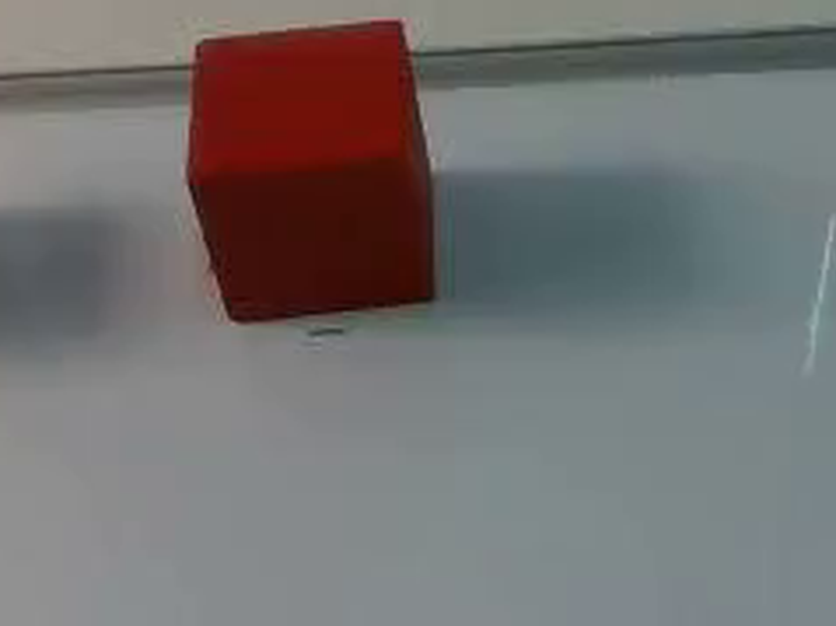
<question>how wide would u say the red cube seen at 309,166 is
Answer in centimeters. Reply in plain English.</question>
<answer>It's about 5.4 centimetres across.</answer>
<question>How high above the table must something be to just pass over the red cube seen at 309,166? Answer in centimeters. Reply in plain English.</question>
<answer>It reaches 5.4 centimetres.</answer>
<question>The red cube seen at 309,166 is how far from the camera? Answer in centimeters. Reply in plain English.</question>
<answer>Its depth is about 48.1 centimetres.</answer>
